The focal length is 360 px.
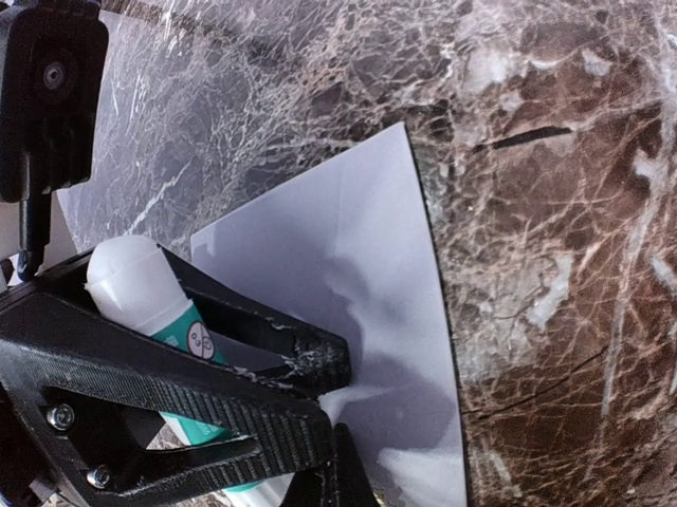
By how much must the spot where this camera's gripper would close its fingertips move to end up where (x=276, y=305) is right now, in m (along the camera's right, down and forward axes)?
(-0.017, -0.035, 0.022)

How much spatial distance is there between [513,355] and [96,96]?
0.124m

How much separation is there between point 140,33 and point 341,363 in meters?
0.322

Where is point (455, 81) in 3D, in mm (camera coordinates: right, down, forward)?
(29, -39, 73)

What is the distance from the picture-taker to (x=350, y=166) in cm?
9.4

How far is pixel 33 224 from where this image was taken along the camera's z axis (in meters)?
0.079

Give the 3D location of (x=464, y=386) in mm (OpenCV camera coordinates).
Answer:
(30, 29, 73)

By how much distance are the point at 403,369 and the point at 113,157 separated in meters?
0.300

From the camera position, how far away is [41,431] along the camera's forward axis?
6.1 cm

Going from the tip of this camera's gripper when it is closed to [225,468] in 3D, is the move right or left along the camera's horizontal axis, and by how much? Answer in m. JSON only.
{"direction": "left", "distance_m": 0.023}

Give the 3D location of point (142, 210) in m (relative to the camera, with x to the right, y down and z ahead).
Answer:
(-0.119, -0.028, 0.209)

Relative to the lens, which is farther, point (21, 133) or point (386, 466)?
point (386, 466)

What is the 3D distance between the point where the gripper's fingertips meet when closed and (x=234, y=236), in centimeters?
7.9

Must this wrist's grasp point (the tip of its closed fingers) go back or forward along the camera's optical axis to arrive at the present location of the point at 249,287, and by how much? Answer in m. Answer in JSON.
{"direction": "forward", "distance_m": 0.032}

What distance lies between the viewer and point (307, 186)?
0.106 m

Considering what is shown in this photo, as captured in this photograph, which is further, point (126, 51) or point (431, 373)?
point (126, 51)

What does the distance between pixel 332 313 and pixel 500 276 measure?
47 millimetres

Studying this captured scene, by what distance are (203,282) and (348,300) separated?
0.040 metres

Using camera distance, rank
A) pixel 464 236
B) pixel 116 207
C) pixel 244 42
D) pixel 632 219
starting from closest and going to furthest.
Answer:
pixel 632 219, pixel 464 236, pixel 244 42, pixel 116 207

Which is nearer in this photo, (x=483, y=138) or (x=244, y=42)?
(x=483, y=138)

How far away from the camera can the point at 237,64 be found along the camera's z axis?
5.27 inches

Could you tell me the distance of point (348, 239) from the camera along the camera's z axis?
0.312 ft

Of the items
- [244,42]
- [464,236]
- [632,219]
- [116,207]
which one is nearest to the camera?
[632,219]

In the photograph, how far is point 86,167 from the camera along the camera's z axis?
0.086 metres

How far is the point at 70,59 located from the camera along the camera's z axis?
6.9 centimetres

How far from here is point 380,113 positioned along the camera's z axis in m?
0.088

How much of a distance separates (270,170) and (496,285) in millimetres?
80
